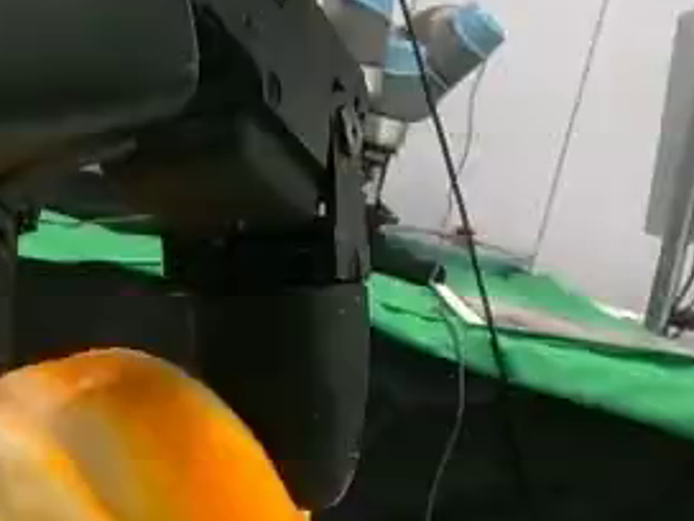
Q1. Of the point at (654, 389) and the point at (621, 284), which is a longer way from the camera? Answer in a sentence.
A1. It's the point at (621, 284).

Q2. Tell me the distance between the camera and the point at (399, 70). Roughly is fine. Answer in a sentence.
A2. I'd say 1.3 m.

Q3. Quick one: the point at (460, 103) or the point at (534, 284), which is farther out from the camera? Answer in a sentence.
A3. I think the point at (460, 103).

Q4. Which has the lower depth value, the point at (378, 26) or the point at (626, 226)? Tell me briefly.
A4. The point at (378, 26), by the look of it.

